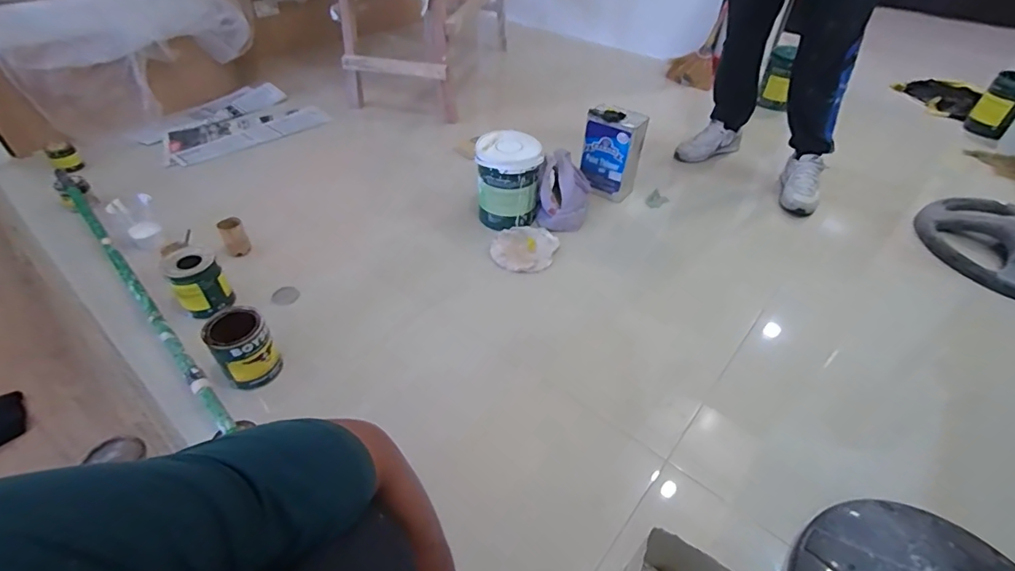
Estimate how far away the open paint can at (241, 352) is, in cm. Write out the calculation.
Endpoints: (219, 311), (267, 383)
True size ≈ 17.3 cm
Size in pixels = √((267 − 219)² + (383 − 311)²) = 87 px
Focal length ≈ 470 px
Distance = focal length × true size / size in pixels = 470 × 17.3 / 87 = 93.5 cm
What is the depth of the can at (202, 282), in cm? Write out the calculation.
Endpoints: (178, 249), (213, 315)
True size ≈ 16.6 cm
Size in pixels = √((213 − 178)² + (315 − 249)²) = 75 px
Distance = focal length × true size / size in pixels = 470 × 16.6 / 75 = 104.0 cm
